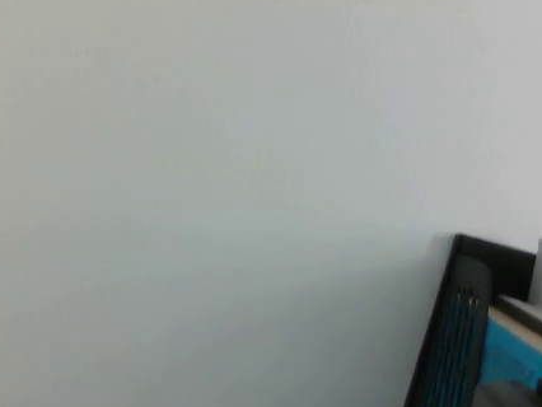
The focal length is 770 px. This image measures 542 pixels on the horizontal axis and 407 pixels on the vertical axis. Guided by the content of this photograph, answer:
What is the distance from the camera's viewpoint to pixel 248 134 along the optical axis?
0.475 m

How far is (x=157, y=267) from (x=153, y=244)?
0.015 meters

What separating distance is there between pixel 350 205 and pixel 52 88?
195 millimetres

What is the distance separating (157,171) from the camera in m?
0.475

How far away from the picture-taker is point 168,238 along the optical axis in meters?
0.482

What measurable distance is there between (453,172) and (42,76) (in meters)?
0.256

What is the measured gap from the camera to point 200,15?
1.523ft

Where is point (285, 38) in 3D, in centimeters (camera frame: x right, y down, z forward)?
(0.9, -9.8, 46.9)

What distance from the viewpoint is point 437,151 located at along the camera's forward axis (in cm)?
48.3

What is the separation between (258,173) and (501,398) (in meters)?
0.378

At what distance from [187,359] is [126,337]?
1.64 inches

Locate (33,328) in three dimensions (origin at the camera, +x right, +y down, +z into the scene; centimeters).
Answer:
(-15.1, 8.0, 48.5)

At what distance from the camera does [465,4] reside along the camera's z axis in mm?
473

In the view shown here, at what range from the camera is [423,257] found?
0.492 metres

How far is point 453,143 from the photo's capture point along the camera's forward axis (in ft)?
1.584

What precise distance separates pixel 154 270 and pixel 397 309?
0.157m

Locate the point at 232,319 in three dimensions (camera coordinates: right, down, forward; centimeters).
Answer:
(-2.5, 7.5, 49.1)

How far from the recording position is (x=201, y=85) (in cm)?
46.9
